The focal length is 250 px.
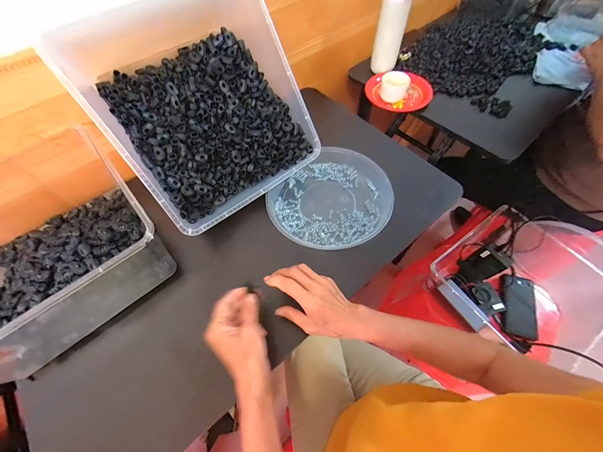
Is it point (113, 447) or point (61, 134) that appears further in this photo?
point (61, 134)

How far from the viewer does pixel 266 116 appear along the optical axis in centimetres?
46.9

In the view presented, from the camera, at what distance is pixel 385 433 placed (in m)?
0.302

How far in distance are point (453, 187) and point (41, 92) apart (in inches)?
29.69

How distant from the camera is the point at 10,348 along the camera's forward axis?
1.029ft

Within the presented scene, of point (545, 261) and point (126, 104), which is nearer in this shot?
point (126, 104)

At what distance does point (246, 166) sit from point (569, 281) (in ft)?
2.727

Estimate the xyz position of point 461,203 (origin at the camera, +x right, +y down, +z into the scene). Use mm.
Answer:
(845, -121, 1341)

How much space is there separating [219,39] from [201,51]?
40mm

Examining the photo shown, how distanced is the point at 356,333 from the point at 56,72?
19.41 inches

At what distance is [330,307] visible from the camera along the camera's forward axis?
347 mm

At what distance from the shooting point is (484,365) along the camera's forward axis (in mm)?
331

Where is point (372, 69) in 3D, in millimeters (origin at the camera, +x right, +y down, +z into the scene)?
(212, -464, 752)

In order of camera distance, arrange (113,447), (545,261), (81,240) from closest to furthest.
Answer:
(113,447) → (81,240) → (545,261)

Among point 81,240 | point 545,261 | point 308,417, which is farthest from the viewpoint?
point 545,261

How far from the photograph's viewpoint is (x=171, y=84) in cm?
45.3

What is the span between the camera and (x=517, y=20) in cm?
82.2

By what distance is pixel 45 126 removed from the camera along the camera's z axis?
1.350ft

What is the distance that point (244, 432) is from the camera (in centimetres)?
28.3

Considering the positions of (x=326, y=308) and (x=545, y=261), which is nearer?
(x=326, y=308)

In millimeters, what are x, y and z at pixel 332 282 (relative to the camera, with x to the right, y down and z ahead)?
(46, 84, 380)

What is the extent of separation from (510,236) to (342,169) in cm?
49.4

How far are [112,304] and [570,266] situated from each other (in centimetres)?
97.9
